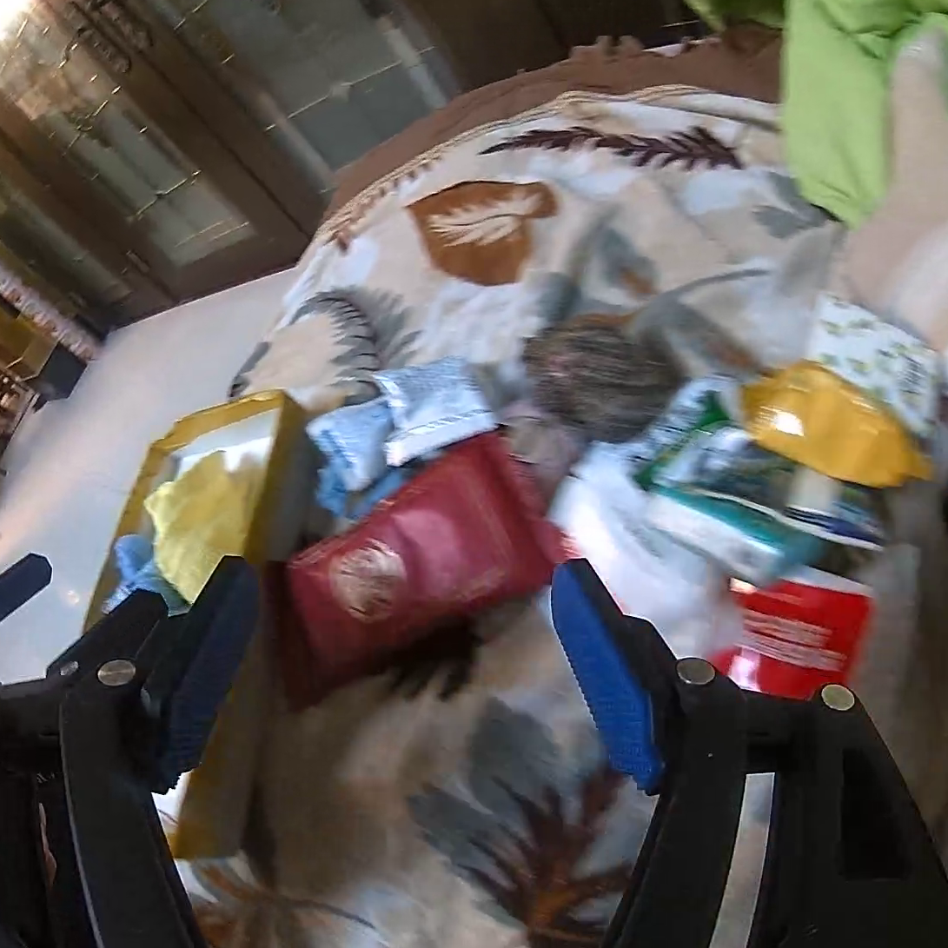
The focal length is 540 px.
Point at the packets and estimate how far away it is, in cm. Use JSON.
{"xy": [718, 487], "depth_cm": 16.5}
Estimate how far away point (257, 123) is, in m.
1.130
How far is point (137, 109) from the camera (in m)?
1.140
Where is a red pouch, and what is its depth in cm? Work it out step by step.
Position in the image: (423, 565)
Edge pixels: (373, 508), (433, 629)
Span in pixels = √((433 − 373)² + (629 − 508)²) = 135 px
Physical span ≈ 6.4 cm
Depth = focal length × physical span / span in pixels = 540 × 6.4 / 135 = 25.6 cm
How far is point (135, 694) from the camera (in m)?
0.067
